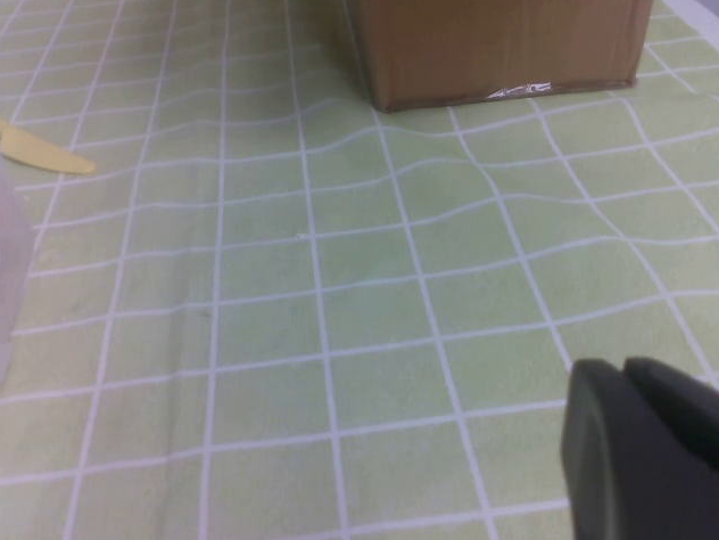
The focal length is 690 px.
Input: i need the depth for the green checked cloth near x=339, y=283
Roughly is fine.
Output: 13 inches, roughly.
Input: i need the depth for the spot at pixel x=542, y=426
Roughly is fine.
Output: 10 inches, roughly.
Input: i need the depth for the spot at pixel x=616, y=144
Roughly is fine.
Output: 15 inches, roughly.
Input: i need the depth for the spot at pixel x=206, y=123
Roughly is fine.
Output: 18 inches, roughly.
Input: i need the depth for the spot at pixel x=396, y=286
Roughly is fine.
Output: 13 inches, roughly.
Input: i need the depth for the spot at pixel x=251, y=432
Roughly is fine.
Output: 10 inches, roughly.
